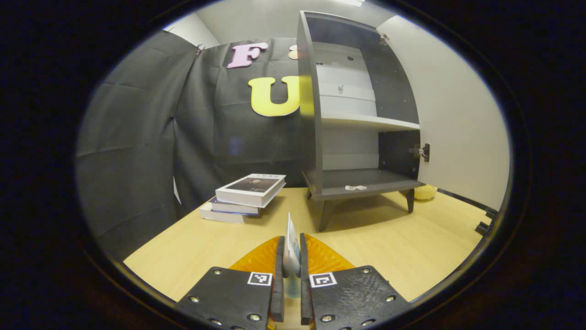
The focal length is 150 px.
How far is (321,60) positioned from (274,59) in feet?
1.375

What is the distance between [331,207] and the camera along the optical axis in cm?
36.6

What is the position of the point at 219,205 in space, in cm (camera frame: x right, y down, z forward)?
(-23.0, 13.7, 41.1)

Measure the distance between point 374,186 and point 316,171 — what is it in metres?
0.178

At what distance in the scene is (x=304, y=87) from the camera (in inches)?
16.34

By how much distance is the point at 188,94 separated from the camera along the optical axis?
67.1cm

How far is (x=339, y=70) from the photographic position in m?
0.555

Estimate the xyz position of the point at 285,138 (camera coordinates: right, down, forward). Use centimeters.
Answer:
(-3.4, -17.8, 77.0)

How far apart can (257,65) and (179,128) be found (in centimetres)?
69.6

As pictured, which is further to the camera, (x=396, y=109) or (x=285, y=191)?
(x=285, y=191)

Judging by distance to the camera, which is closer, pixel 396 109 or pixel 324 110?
pixel 396 109

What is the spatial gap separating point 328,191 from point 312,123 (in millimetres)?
193

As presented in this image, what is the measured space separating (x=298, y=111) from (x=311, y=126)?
440 millimetres

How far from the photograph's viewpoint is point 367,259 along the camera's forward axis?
9.24 inches

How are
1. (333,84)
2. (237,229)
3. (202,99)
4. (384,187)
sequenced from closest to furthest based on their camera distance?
(384,187) < (237,229) < (333,84) < (202,99)

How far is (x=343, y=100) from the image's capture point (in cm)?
58.1

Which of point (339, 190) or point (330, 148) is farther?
point (330, 148)

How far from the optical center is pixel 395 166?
0.481 meters

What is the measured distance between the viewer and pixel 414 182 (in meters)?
0.336

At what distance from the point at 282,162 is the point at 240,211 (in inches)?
17.03

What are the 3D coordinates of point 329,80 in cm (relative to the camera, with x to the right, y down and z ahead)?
(18.0, -46.8, 56.7)

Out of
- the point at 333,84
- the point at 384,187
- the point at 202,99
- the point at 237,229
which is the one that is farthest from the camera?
the point at 202,99

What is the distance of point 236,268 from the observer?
69 millimetres
